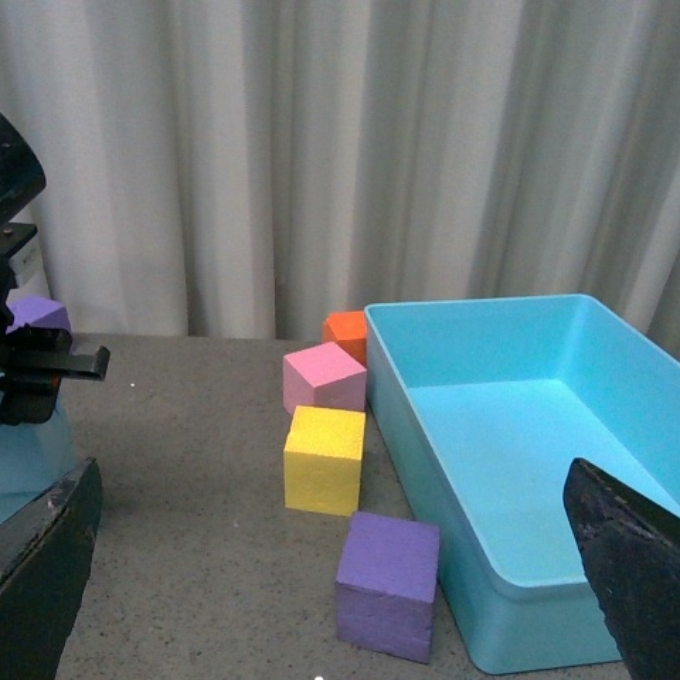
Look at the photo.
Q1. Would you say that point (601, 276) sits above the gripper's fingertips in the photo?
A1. yes

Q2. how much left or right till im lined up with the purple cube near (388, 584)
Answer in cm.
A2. right by 5.7 centimeters

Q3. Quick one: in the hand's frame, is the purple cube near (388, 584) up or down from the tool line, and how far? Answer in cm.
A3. down by 21.4 centimeters

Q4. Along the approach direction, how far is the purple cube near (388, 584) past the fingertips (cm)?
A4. about 13.9 centimeters

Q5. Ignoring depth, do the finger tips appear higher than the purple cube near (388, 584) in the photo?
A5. yes

